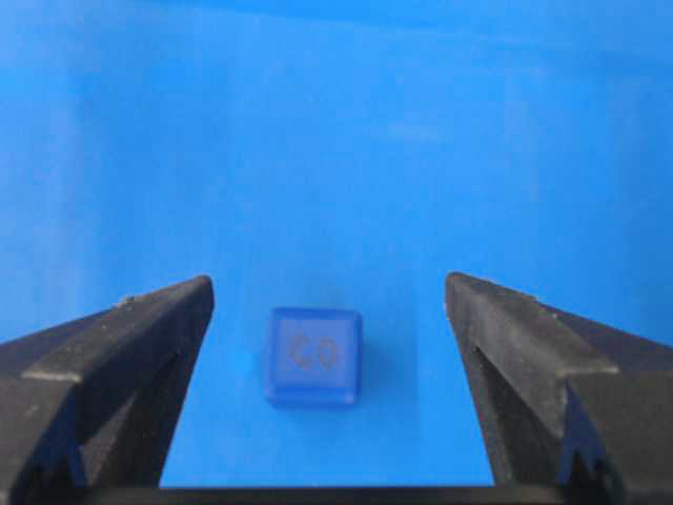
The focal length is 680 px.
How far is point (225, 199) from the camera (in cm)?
34.7
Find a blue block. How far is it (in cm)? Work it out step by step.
Position in the image: (313, 356)
Endpoints: (312, 403), (315, 309)
Size in the image = sqrt((315 - 312)**2 + (403 - 309)**2) = 94 px
Real size ~ 3.9 cm
Distance from the camera = focal length * real size / size in the image = 680 * 3.9 / 94 = 28.2 cm
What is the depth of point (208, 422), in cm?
31.3
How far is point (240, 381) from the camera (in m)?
0.319
